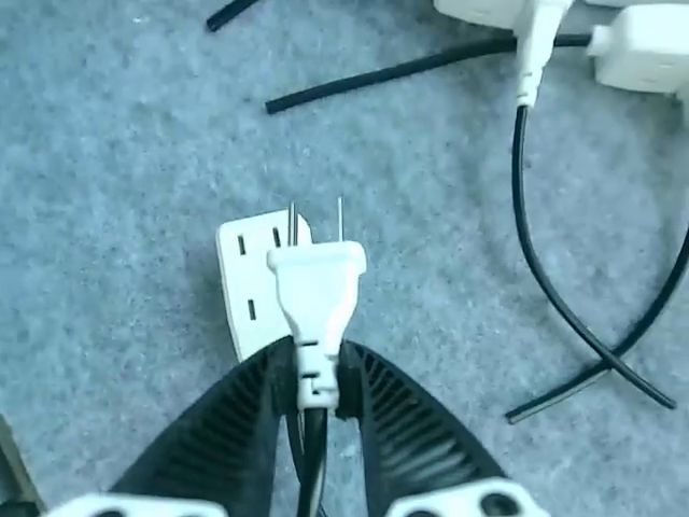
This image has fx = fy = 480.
Tell me the distance between the camera and the white outlet socket at (241,290). [m] -> Approx. 0.157 meters
Could you estimate how far the desk at (108,161) is from the camera? [m] -> Approx. 0.181 meters
What's the camera depth reading for the spot at pixel (591,355)? [m] -> Approx. 0.182 meters
How far is the spot at pixel (402,85) from me, looking through this camera? [m] -> Approx. 0.195 meters
depth of the spot at pixel (607,61)
[m] -> Approx. 0.189 meters
From the camera, how far is the spot at pixel (108,211)? [m] -> Approx. 0.178 meters
